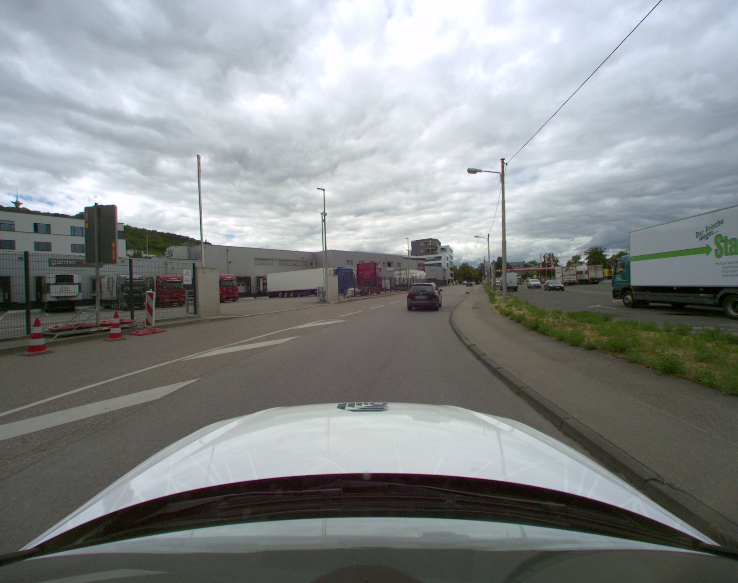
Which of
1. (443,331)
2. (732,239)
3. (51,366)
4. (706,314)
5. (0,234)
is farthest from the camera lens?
(0,234)

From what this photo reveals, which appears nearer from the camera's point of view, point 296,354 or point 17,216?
point 296,354

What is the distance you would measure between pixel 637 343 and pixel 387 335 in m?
5.53

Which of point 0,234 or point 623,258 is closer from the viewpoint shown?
point 623,258

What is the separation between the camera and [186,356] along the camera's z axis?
647 cm

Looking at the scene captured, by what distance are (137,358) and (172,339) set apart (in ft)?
7.06

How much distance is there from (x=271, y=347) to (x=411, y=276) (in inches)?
2131

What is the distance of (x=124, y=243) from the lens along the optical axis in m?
69.8

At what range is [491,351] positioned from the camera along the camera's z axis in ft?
21.6

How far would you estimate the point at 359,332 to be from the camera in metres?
9.90

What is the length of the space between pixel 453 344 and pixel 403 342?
1.23m

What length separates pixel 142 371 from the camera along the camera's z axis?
17.7ft

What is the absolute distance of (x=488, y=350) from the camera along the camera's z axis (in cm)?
671

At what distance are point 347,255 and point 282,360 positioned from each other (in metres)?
69.1

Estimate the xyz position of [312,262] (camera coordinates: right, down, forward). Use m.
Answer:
(-13.94, -7.01, 74.04)

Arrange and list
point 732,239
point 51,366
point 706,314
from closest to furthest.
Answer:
point 51,366, point 732,239, point 706,314

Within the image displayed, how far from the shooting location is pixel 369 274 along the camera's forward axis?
37.7 m

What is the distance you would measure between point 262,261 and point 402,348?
2424 inches

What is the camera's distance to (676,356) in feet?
16.9

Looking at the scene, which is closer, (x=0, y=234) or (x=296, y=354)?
(x=296, y=354)

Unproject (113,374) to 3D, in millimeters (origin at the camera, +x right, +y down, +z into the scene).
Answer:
(-4344, 1385, 5142)

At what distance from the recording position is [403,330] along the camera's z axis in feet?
33.0

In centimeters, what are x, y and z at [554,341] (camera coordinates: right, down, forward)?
(411, 110, 711)
